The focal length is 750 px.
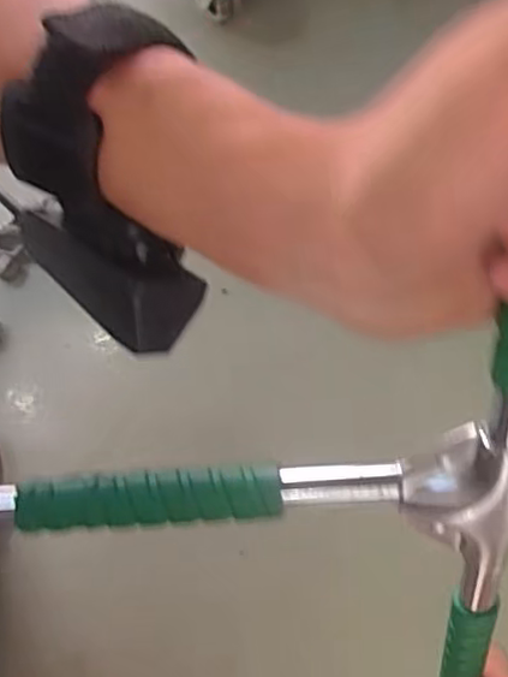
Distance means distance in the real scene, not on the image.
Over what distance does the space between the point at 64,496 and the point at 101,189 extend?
0.377ft

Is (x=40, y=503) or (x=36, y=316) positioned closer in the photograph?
(x=40, y=503)

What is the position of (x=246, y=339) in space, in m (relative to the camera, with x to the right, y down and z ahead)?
(-0.006, 0.002, 0.681)

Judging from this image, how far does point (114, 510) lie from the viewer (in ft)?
0.90

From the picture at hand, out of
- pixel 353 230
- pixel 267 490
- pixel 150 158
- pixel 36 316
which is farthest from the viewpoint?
pixel 36 316

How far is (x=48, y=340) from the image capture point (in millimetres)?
689

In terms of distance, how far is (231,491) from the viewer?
0.27m

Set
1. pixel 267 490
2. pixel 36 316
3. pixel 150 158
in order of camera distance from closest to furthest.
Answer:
pixel 150 158 → pixel 267 490 → pixel 36 316

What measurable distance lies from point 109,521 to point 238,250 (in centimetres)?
12.1

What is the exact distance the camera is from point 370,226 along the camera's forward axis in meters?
0.17

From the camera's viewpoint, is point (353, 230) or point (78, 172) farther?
point (78, 172)

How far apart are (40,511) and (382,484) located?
0.13 m

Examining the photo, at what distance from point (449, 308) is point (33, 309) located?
551mm

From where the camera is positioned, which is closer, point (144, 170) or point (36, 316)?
point (144, 170)

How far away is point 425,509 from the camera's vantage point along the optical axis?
0.870 ft

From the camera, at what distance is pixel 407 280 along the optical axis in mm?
183

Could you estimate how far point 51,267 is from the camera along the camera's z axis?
27.8 centimetres

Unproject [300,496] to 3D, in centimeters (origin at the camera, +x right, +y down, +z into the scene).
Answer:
(1.7, 5.8, 27.3)

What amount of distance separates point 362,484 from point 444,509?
0.03 metres

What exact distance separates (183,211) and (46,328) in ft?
1.63

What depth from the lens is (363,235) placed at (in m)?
0.17

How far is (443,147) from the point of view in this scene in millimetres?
154

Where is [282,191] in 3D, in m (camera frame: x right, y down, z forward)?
(0.007, -0.035, 0.187)
